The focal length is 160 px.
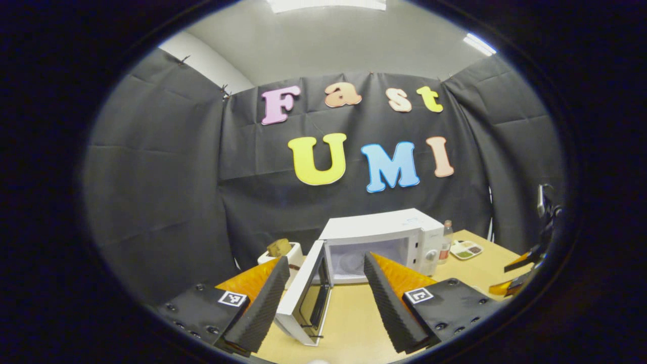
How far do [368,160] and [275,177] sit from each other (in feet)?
1.835

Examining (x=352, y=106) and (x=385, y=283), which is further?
(x=352, y=106)

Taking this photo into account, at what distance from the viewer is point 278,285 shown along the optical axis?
0.098m

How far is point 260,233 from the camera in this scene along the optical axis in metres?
0.868

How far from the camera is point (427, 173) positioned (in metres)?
0.888

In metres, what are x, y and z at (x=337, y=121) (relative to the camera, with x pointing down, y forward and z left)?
(-0.467, 0.976, -0.093)

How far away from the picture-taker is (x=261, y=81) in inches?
83.19

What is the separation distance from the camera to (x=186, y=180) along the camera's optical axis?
629 millimetres

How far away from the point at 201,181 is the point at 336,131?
2.901 ft

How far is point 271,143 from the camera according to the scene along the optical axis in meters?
0.952

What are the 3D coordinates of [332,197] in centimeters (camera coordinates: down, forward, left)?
(8.8, 90.7, -5.3)

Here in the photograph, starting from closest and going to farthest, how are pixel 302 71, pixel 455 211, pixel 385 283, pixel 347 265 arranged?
pixel 385 283
pixel 347 265
pixel 455 211
pixel 302 71

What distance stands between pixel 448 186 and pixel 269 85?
161.8cm

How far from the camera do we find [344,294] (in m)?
0.463

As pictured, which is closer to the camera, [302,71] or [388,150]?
[388,150]

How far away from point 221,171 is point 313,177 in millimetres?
590

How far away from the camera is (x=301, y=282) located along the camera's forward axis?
0.273 metres

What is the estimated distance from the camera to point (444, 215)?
0.836 meters

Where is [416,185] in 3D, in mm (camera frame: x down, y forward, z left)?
(11, 891, -578)

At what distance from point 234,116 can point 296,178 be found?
29.31 inches

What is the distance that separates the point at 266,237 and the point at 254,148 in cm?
62.3

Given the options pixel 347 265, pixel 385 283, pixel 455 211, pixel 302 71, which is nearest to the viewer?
pixel 385 283

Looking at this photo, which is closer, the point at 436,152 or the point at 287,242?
the point at 287,242
